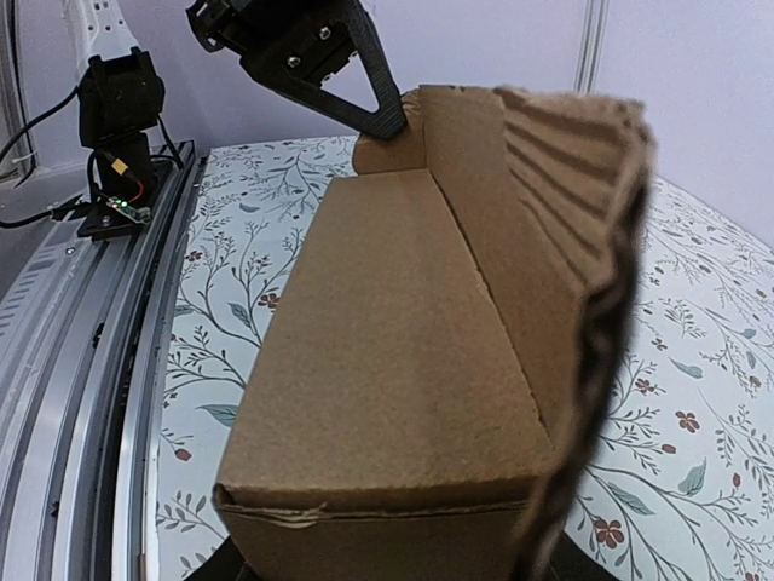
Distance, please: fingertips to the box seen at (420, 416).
~4.7cm
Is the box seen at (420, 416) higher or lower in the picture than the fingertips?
higher
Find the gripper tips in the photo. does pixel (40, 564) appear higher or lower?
lower
